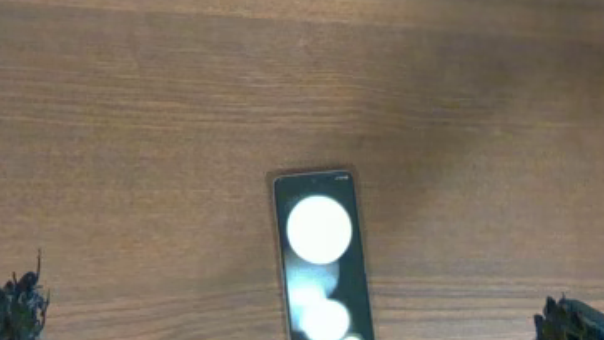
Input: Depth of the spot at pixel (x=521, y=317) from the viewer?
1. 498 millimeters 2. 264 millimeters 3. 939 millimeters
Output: 1. 498 millimeters
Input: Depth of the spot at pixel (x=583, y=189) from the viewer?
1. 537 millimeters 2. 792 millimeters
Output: 1. 537 millimeters
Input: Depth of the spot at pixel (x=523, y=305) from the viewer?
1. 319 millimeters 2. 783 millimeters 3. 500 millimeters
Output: 3. 500 millimeters
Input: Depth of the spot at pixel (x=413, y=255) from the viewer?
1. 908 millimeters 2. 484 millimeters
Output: 2. 484 millimeters
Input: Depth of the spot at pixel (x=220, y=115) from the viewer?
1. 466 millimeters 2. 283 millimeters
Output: 1. 466 millimeters
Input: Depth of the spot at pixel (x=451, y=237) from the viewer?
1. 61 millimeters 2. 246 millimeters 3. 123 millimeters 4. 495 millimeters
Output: 4. 495 millimeters
